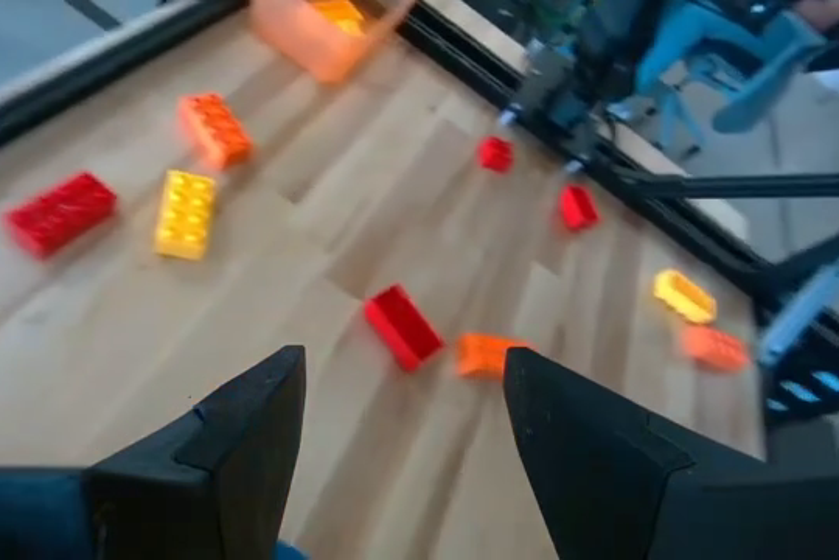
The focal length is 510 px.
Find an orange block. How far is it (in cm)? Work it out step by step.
Location: (215, 129)
Opposite edges: (196, 96), (235, 164)
Size in the image = √((235 − 196)² + (164 − 96)²) = 78 px
Physical size ≈ 6.6 cm
Depth = focal length × physical size ÷ size in the image = 510 × 6.6 ÷ 78 = 43.2 cm
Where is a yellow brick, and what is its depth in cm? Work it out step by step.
Location: (190, 189)
Opposite edges: (161, 211), (210, 220)
Size in the image = √((210 − 161)² + (220 − 211)²) = 50 px
Physical size ≈ 3.4 cm
Depth = focal length × physical size ÷ size in the image = 510 × 3.4 ÷ 50 = 34.7 cm
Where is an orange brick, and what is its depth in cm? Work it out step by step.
Location: (480, 347)
Opposite edges: (491, 379), (494, 337)
Size in the image = √((494 − 491)² + (379 − 337)²) = 42 px
Physical size ≈ 3.5 cm
Depth = focal length × physical size ÷ size in the image = 510 × 3.5 ÷ 42 = 42.5 cm
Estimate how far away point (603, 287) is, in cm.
55.3
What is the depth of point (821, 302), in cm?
60.0
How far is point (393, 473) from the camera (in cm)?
35.4
